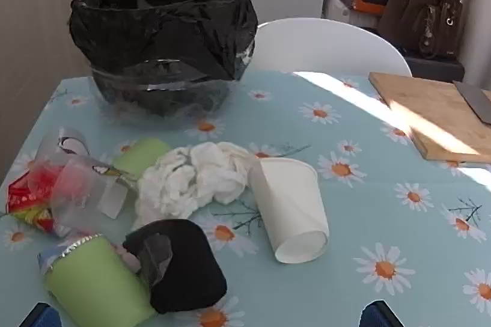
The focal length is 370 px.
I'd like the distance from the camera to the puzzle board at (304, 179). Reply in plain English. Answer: The camera can't see the puzzle board from here.
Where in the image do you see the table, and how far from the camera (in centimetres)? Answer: (439, 304), 30.8 centimetres
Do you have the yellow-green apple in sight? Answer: no
